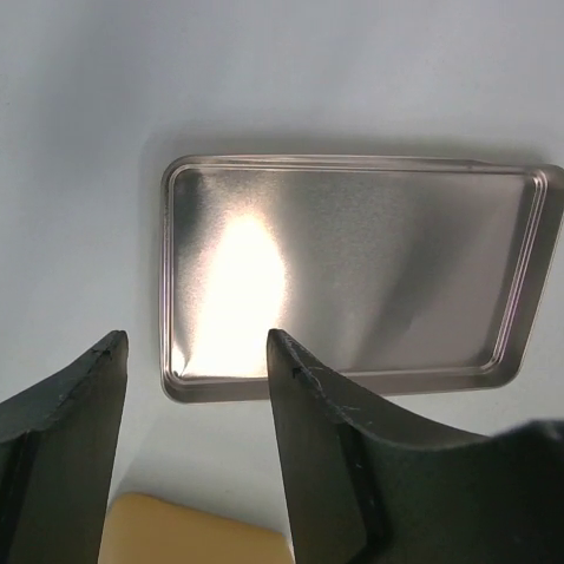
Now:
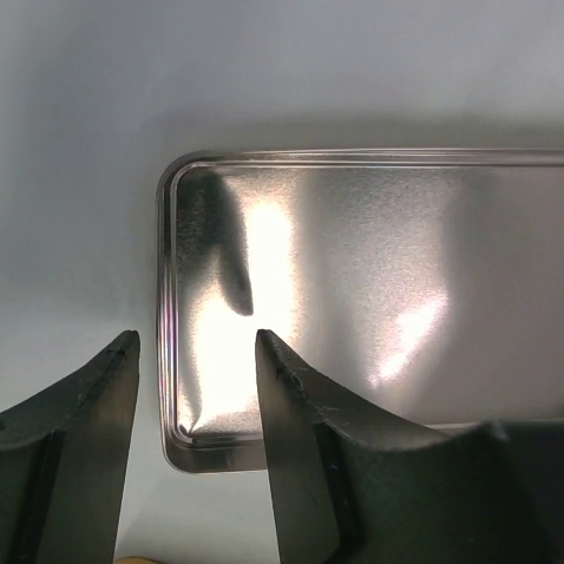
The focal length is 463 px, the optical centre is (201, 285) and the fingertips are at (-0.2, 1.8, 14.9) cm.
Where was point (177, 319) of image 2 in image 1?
[173, 284]
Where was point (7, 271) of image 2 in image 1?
[50, 243]
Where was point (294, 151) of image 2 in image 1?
[272, 156]
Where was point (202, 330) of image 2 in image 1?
[195, 293]
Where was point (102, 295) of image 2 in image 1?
[118, 263]
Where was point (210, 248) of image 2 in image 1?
[203, 231]
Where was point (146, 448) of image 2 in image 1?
[145, 389]
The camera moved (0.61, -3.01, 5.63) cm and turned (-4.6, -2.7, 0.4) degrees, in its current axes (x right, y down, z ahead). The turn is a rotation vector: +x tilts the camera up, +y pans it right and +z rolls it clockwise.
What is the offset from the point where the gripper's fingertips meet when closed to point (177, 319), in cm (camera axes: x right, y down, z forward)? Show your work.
In image 1: (173, 284)
Lens distortion: small
With the camera's turn undone = (173, 284) rotated by (4.6, 2.7, -0.4) degrees = (195, 247)
Parallax in y = 247 - 319 = -72 px
Pixels from centre = 247 - 285 = -38 px
Depth = (focal length * move down - pixels from centre * move ahead) / parallax = (463 * (-3.01) - (-38) * 5.63) / (-72) = (-1393.63 - (-213.94)) / (-72) = -1179.69 / (-72) = 16.4 cm
Right of the camera = (x - centre x) * depth / focal length = (177 - 201) * 16.4 / 463 = -0.9 cm
Down from the camera = (y - centre y) * depth / focal length = (319 - 285) * 16.4 / 463 = 1.2 cm
From the fingertips = (right, down, depth) - fingertips = (-0.9, 1.2, 16.4) - (-0.2, 1.8, 14.9) = (-0.7, -0.6, 1.5) cm
Between the fingers? maybe
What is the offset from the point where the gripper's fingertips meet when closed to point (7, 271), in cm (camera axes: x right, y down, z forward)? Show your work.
In image 1: (50, 243)
Lens distortion: small
With the camera's turn undone = (50, 243) rotated by (4.6, 2.7, -0.4) degrees = (72, 207)
Parallax in x = 72 - 7 = 65 px
Pixels from centre = 72 - 201 = -129 px
Depth = (focal length * move right - pixels from centre * move ahead) / parallax = (463 * 0.61 - (-129) * 5.63) / 65 = (282.43 - (-726.27)) / 65 = 1008.7 / 65 = 15.5 cm
Right of the camera = (x - centre x) * depth / focal length = (7 - 201) * 15.5 / 463 = -6.5 cm
Down from the camera = (y - centre y) * depth / focal length = (271 - 285) * 15.5 / 463 = -0.5 cm
From the fingertips = (right, down, depth) - fingertips = (-6.5, -0.5, 15.5) - (-0.2, 1.8, 14.9) = (-6.3, -2.3, 0.6) cm
Between the fingers? no
